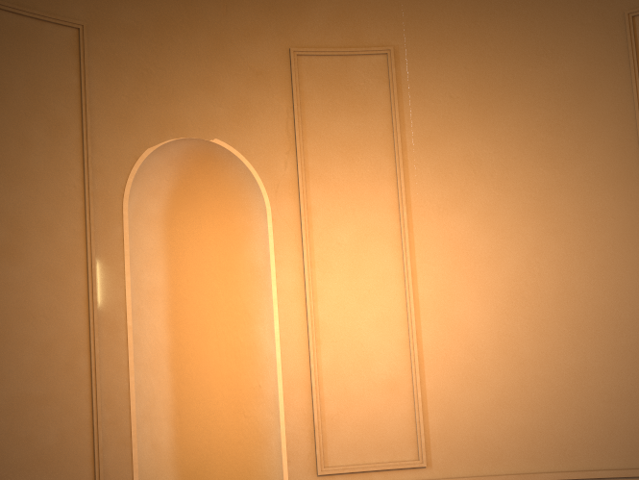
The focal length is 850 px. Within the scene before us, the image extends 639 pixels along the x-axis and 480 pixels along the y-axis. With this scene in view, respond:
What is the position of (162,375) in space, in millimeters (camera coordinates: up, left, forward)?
(-882, 1020, 5513)

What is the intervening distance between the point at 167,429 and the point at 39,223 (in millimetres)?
1561

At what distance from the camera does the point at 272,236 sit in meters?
5.53

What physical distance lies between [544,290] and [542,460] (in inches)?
42.9

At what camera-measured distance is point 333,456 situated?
17.5 ft

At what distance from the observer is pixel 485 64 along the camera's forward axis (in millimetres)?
5834

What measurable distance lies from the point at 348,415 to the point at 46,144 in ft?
8.04

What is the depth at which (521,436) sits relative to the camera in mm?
5351

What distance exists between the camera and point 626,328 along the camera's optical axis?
528 cm

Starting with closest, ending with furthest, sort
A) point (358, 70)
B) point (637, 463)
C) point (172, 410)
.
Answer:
point (637, 463), point (172, 410), point (358, 70)

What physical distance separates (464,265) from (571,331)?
0.80 meters

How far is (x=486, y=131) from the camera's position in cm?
575

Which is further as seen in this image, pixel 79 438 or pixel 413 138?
pixel 413 138

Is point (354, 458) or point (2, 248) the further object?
point (354, 458)

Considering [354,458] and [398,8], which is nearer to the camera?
[354,458]

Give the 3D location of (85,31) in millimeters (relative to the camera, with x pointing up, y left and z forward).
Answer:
(1244, 1405, 5257)

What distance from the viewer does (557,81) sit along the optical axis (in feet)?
18.7

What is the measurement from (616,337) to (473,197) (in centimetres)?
129

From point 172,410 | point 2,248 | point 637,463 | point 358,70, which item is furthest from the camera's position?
point 358,70

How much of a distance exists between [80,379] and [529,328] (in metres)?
2.81

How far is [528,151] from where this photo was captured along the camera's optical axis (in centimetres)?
567

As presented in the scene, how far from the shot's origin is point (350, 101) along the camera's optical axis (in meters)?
5.83

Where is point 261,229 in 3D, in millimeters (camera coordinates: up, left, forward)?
(67, 378, 5628)
